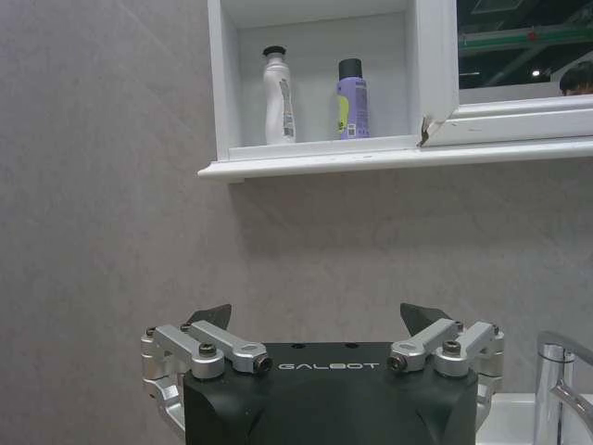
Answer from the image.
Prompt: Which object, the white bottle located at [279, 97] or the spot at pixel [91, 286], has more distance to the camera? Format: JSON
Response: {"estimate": "spot at pixel [91, 286]"}

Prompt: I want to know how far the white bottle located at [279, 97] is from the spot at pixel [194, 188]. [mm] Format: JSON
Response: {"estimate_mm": 165}

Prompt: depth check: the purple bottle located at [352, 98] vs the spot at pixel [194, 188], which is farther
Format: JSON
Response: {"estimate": "spot at pixel [194, 188]"}

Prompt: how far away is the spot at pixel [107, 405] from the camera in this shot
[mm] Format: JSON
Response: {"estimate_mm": 519}

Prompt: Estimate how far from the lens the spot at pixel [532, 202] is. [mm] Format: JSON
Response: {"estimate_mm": 431}

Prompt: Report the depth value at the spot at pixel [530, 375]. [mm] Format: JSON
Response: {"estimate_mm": 460}

